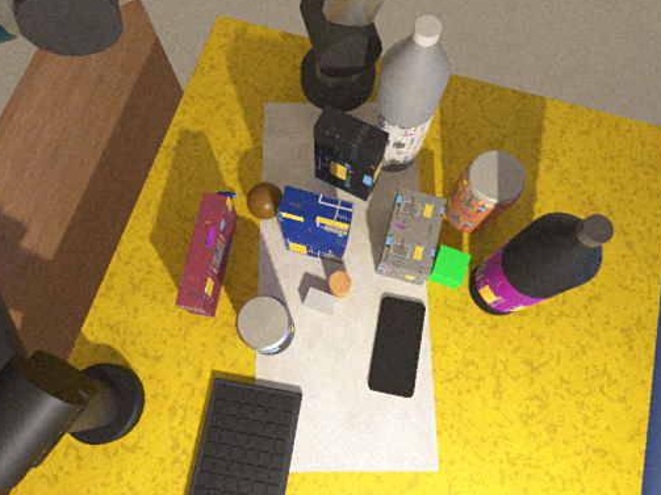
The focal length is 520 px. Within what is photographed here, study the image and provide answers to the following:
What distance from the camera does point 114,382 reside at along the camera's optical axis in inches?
28.91

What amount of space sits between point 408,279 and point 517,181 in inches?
8.33

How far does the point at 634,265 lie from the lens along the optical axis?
0.829 meters

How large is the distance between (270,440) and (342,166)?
403mm

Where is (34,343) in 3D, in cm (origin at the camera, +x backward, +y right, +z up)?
(-98.3, -56.1, -18.1)

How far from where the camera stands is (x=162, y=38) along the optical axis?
194.8cm

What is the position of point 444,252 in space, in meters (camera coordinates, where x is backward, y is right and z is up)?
(-0.780, 0.171, -0.007)

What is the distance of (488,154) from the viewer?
28.18 inches

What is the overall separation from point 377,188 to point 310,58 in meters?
0.255

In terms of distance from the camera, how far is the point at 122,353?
2.555 feet

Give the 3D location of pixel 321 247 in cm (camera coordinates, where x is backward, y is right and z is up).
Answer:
(-75.2, -1.3, 0.0)

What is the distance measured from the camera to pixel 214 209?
74.4 cm

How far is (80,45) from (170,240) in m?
0.351

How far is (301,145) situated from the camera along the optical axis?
0.872 m

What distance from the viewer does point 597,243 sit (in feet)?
1.687

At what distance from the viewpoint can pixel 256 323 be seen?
2.243 feet
